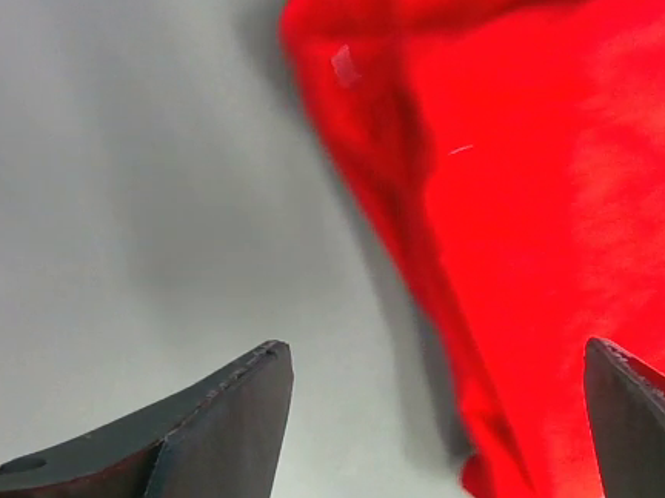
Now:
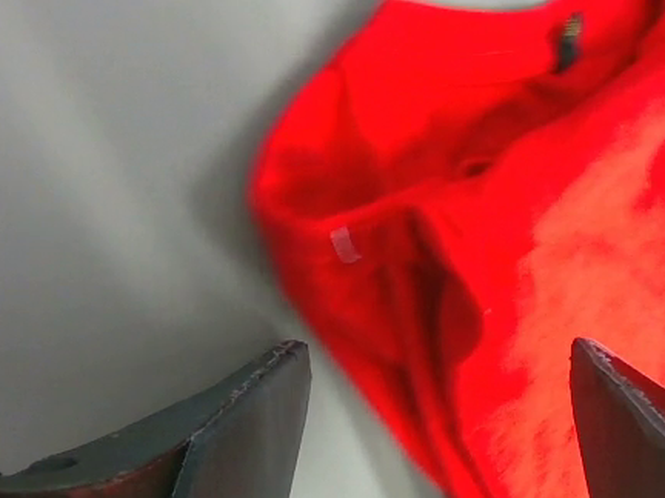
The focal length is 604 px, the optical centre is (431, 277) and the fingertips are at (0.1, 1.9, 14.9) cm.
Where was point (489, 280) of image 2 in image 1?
[464, 129]
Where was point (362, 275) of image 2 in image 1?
[361, 102]
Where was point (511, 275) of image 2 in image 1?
[497, 131]
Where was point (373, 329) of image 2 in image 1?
[373, 150]
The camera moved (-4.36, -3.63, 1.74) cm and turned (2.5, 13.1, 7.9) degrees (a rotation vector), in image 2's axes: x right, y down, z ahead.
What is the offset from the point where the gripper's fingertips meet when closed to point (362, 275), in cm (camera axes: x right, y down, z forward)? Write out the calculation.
Match in image 1: (361, 102)
Lens distortion: small
With the camera's turn undone = (361, 102) rotated by (-2.5, -13.1, -7.9) degrees = (193, 142)
Disparity in x = 193 - 362 = -169 px
Pixels from centre = 193 - 431 = -238 px
Depth = (focal length * move right - pixels from centre * move ahead) / disparity = (604 * (-4.36) - (-238) * 1.74) / (-169) = (-2633.44 - (-414.12)) / (-169) = -2219.32 / (-169) = 13.1 cm
Right of the camera = (x - centre x) * depth / focal length = (362 - 431) * 13.1 / 604 = -1.5 cm
Down from the camera = (y - centre y) * depth / focal length = (275 - 277) * 13.1 / 604 = 0.0 cm
From the fingertips = (right, down, depth) - fingertips = (-1.5, 0.0, 13.1) - (0.1, 1.9, 14.9) = (-1.6, -1.9, -1.8) cm
Would closing now pinch that exact spot? no
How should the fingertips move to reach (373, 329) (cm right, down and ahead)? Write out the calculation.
Match in image 1: (373, 150)
Lens distortion: small
With the camera's turn undone = (373, 150) rotated by (-2.5, -13.1, -7.9) degrees = (213, 191)
Disparity in x = 213 - 373 = -160 px
Pixels from centre = 213 - 431 = -218 px
Depth = (focal length * move right - pixels from centre * move ahead) / disparity = (604 * (-4.36) - (-218) * 1.74) / (-160) = (-2633.44 - (-379.32)) / (-160) = -2254.12 / (-160) = 14.1 cm
Right of the camera = (x - centre x) * depth / focal length = (373 - 431) * 14.1 / 604 = -1.4 cm
Down from the camera = (y - centre y) * depth / focal length = (329 - 277) * 14.1 / 604 = 1.2 cm
From the fingertips = (right, down, depth) - fingertips = (-1.4, 1.2, 14.1) - (0.1, 1.9, 14.9) = (-1.5, -0.7, -0.8) cm
Would closing now pinch that exact spot? maybe
